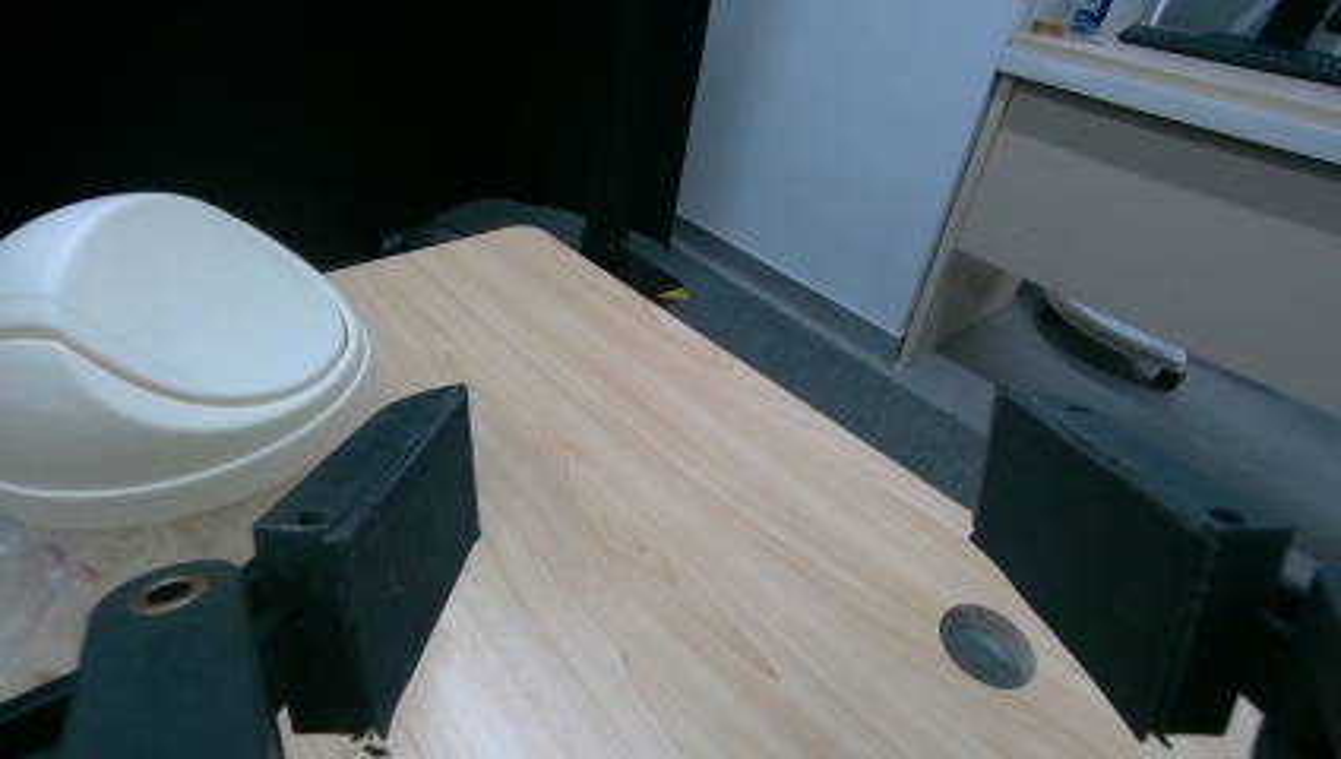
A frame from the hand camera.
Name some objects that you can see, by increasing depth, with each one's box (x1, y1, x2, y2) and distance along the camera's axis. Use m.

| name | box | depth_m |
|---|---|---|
| white desk | [0, 228, 1170, 759] | 0.388 |
| white desk | [901, 35, 1341, 414] | 1.135 |
| black keyboard | [1120, 25, 1341, 85] | 1.212 |
| black monitor | [0, 0, 708, 269] | 1.426 |

